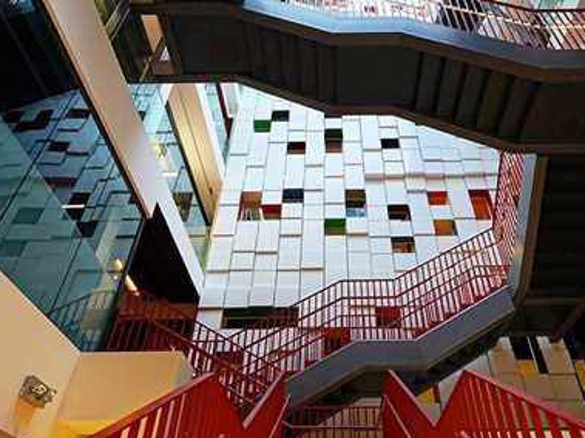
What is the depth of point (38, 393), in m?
3.83
